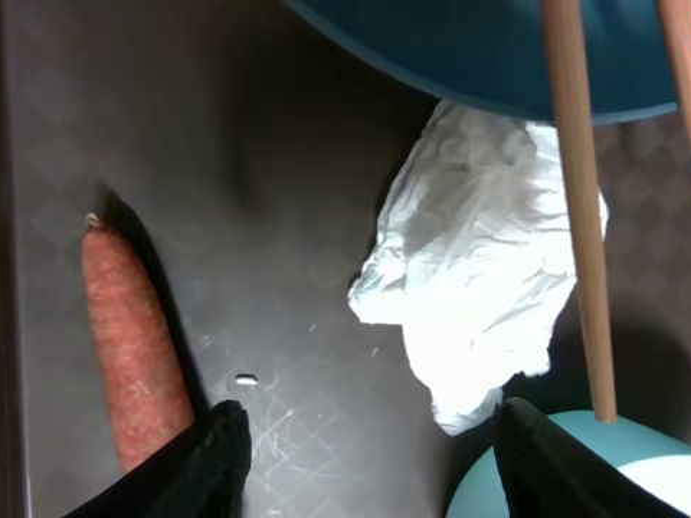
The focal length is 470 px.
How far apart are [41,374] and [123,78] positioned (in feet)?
0.304

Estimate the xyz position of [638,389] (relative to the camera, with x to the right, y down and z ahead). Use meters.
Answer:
(0.119, 0.053, 0.183)

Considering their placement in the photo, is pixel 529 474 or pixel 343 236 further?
pixel 343 236

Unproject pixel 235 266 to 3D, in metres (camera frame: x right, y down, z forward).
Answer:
(-0.034, 0.002, 0.148)

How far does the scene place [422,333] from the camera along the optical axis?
152 mm

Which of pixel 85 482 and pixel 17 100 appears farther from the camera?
pixel 85 482

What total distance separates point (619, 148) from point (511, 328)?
75 millimetres

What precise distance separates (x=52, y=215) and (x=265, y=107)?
0.069 m

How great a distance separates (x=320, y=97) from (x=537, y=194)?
0.231 ft

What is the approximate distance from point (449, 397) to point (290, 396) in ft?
0.184

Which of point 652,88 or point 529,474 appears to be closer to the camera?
point 529,474

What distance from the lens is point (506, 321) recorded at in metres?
0.149

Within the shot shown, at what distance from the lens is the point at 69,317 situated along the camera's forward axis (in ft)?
0.474

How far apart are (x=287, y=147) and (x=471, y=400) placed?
0.350ft

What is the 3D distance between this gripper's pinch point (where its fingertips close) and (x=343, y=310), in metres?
0.064

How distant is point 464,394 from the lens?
0.534 ft

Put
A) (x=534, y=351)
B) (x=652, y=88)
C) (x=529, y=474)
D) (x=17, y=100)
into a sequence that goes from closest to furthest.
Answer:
(x=529, y=474) < (x=652, y=88) < (x=17, y=100) < (x=534, y=351)

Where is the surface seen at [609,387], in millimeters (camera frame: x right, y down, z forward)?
(55, 27, 95)

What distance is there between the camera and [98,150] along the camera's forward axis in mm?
136

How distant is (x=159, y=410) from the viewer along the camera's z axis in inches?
5.32

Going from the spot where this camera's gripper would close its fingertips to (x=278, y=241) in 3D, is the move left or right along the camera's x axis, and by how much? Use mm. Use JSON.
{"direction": "left", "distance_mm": 24}

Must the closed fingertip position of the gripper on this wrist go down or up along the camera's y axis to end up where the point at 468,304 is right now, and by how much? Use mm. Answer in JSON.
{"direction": "up", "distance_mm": 20}

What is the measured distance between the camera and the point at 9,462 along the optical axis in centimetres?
14.9

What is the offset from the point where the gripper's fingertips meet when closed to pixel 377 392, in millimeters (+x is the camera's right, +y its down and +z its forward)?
(8, 13, 70)

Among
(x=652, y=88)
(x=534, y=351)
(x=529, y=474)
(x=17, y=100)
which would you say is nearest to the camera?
(x=529, y=474)

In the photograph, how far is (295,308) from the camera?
15.4 centimetres

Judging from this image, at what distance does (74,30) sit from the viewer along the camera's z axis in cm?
12.8
